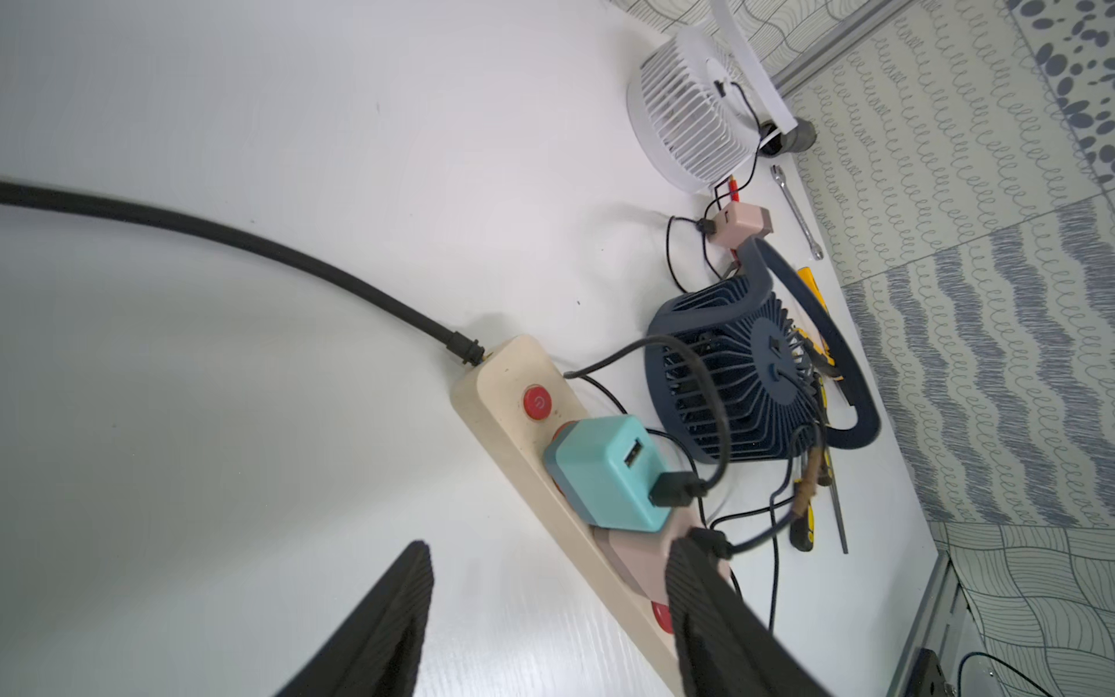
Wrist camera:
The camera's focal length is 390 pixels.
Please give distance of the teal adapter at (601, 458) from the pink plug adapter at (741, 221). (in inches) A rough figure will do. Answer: about 12 in
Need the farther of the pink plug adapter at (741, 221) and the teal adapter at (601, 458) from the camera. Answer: the pink plug adapter
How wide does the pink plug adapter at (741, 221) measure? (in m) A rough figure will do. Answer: about 0.05 m
